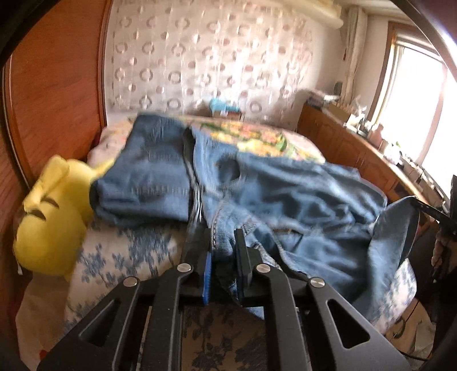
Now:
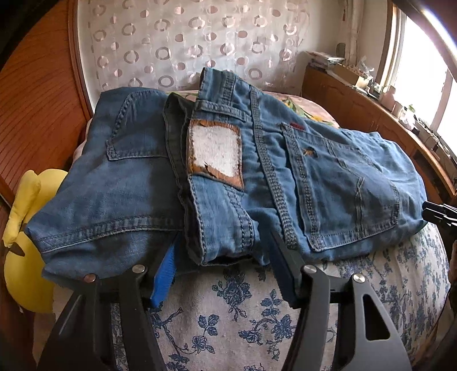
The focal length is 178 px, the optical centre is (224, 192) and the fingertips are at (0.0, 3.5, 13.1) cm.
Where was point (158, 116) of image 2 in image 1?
[178, 138]
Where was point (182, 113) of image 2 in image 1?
[193, 139]
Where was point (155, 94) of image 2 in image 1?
[177, 124]
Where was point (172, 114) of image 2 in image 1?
[187, 139]
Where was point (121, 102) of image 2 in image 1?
[153, 123]
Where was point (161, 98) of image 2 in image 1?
[181, 127]
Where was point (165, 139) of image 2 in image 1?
[184, 153]
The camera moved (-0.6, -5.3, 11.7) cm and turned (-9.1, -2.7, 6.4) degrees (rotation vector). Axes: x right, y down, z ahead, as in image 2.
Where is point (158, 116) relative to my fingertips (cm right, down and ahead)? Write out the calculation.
Match in image 1: (178, 138)
Lens distortion: too large to triangulate
Depth ~ 19.5 cm
Right of the camera ~ -8.2 cm
Down from the camera ~ -9.4 cm
Offset = (right, down, depth) - fingertips = (-8.2, -9.4, 19.5) - (0.0, 3.5, 13.1) = (-8.2, -12.9, 6.4) cm
Is that point where the fingertips would close? no
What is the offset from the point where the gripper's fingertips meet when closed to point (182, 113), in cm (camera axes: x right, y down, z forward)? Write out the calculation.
Match in image 1: (193, 139)
Lens distortion: too large to triangulate
Depth ~ 18.0 cm
Right of the camera ~ -4.7 cm
Down from the camera ~ -8.7 cm
Offset = (right, down, depth) - fingertips = (-4.7, -8.7, 18.0) - (0.0, 3.5, 13.1) = (-4.7, -12.2, 4.9) cm
Is that point where the fingertips would close? no
